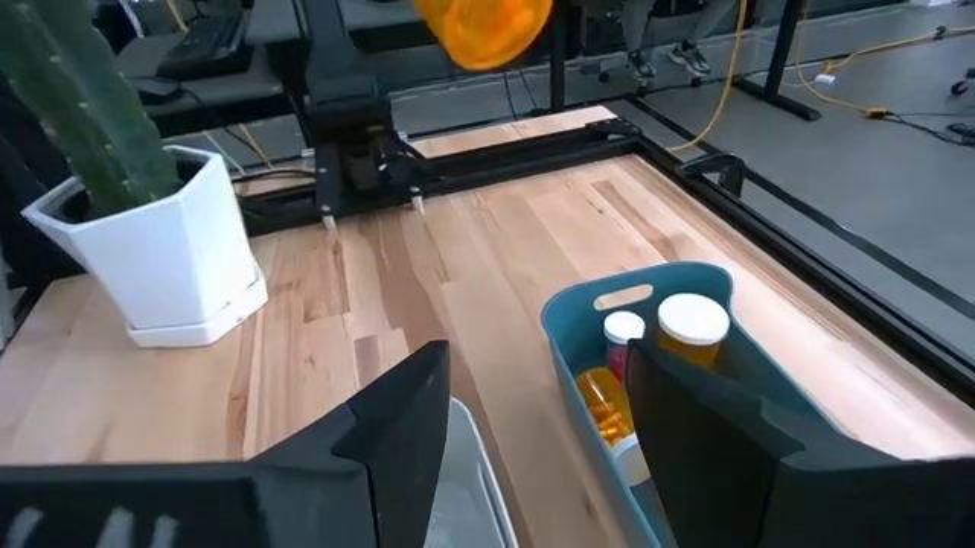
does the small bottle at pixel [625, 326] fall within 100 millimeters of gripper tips No
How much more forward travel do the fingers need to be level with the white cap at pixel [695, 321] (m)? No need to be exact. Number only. 0.20
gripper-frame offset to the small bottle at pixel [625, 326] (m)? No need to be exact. right by 0.07, down by 0.10, forward by 0.20
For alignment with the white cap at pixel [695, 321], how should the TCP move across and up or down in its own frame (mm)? right by 120, down by 90
